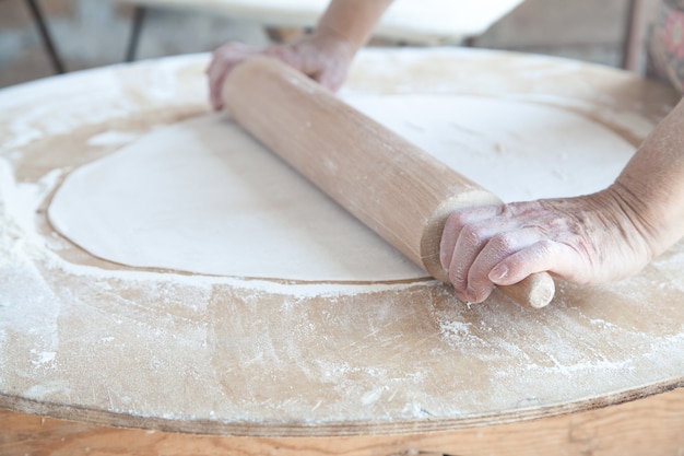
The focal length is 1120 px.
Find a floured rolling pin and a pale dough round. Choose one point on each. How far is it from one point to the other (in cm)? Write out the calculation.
Floured rolling pin: pixel (361, 165), depth ≈ 83.9 cm
Pale dough round: pixel (297, 222), depth ≈ 85.5 cm
Offset across the image ≈ 6.4 cm
Depth offset = 85.5 - 83.9 = 1.6 cm
Total distance = √(offset across the image² + depth offset²) = √(6.4² + 1.6²) = 6.6 cm
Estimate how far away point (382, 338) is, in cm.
71.7
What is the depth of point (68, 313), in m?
0.742
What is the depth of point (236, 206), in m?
0.884
